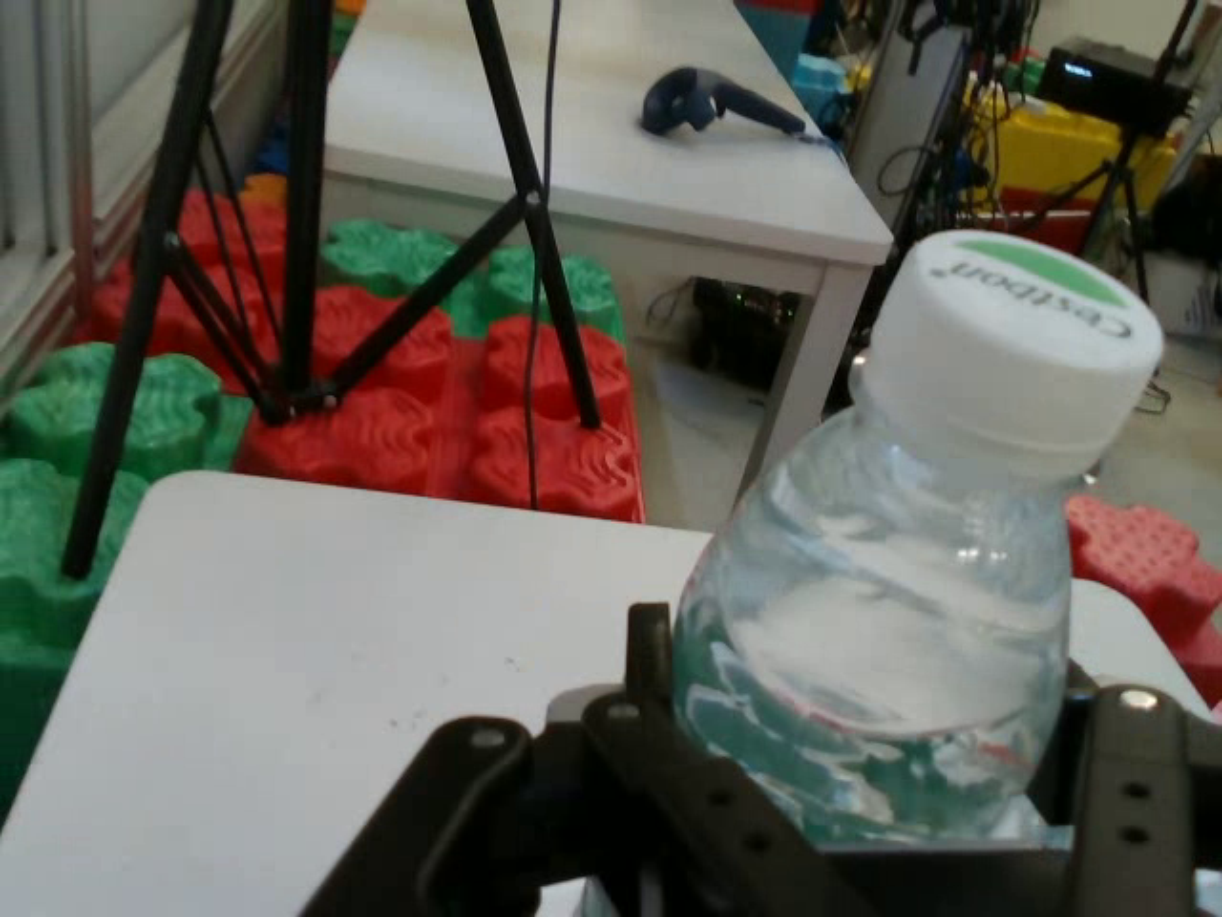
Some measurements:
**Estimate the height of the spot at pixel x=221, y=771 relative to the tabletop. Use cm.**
0.0cm

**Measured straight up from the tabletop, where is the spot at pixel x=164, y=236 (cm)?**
12.9cm

